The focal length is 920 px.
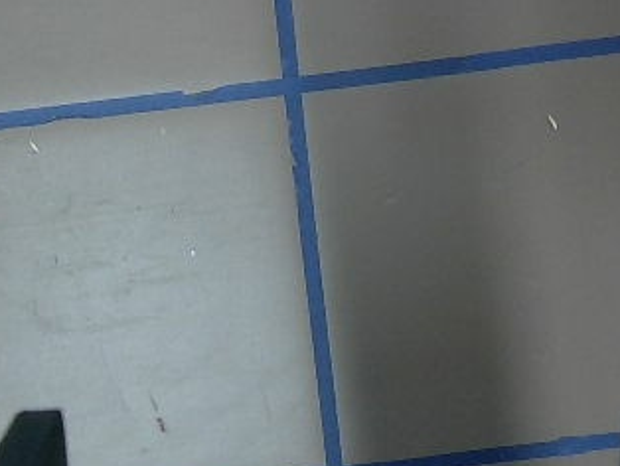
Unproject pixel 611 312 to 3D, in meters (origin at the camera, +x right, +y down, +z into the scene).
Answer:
(0.180, 0.048, 0.560)

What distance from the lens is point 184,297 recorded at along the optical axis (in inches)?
21.57

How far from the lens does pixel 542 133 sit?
54.3 cm

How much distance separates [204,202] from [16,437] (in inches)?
16.20

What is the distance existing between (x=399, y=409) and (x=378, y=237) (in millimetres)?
106

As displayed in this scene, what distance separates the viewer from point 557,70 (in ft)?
1.766

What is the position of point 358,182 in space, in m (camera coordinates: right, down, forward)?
(0.028, -0.030, 0.543)

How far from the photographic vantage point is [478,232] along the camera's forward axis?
1.804 feet

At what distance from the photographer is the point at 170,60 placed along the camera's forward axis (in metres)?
0.528

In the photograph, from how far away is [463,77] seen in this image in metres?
0.537

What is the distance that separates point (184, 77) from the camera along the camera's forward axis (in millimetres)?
529

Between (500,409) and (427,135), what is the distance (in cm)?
17.2

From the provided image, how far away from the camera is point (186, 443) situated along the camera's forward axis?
0.561 m

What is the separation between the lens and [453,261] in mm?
552

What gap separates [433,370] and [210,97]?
0.210 m

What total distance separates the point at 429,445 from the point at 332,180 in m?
0.172

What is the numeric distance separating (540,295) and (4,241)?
31.8 cm

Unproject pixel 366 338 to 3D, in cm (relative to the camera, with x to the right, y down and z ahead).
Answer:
(3.3, 6.3, 55.6)
